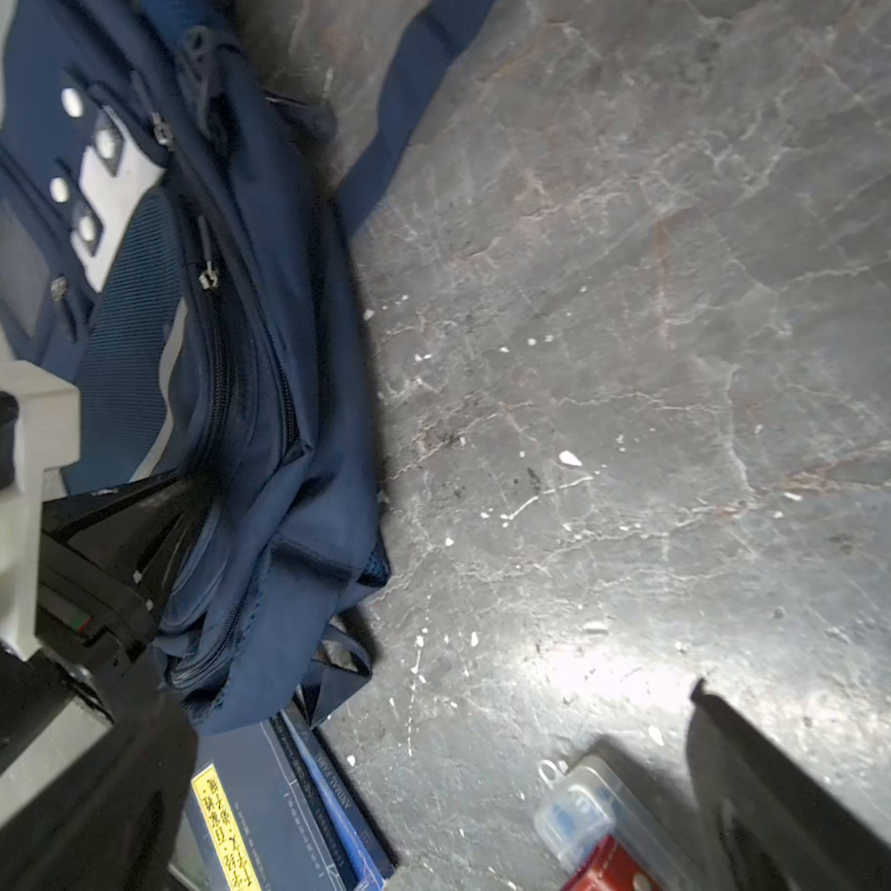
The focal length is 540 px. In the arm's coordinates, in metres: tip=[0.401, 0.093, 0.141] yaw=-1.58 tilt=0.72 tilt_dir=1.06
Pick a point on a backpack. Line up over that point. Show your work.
Backpack: pixel (161, 264)
Where the gripper would land: (669, 515)
Offset right in the image ≈ -0.221 m
Offset up in the image ≈ 0.089 m
Image right, in the arm's axes = (cos(yaw), sin(yaw)) = (cos(-1.58), sin(-1.58)) = (-0.009, -1.000)
Image up, in the arm's axes = (-sin(yaw), cos(yaw)) = (1.000, -0.009)
Move = offset right × image right + offset up × image up = -0.221 × (-0.009, -1.000) + 0.089 × (1.000, -0.009) = (0.091, 0.220) m
Target = tip + move = (0.401, 0.093) + (0.091, 0.220) = (0.492, 0.313) m
Distance to move = √(0.091² + 0.220²) = 0.238 m
Lined up before the move (within 0.02 m)? 0.238 ≥ 0.02, so no
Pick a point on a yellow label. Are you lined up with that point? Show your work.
Yellow label: pixel (209, 798)
Where the gripper would land: (669, 515)
Offset right in the image ≈ -0.310 m
Offset up in the image ≈ -0.266 m
Image right, in the arm's axes = (cos(yaw), sin(yaw)) = (cos(-1.58), sin(-1.58)) = (-0.009, -1.000)
Image up, in the arm's axes = (-sin(yaw), cos(yaw)) = (1.000, -0.009)
Move = offset right × image right + offset up × image up = -0.310 × (-0.009, -1.000) + (-0.266) × (1.000, -0.009) = (-0.263, 0.312) m
Target = tip + move = (0.401, 0.093) + (-0.263, 0.312) = (0.138, 0.405) m
Distance to move = √((-0.263)² + 0.312²) = 0.408 m
Lined up (within 0.02 m)? 0.408 ≥ 0.02, so no
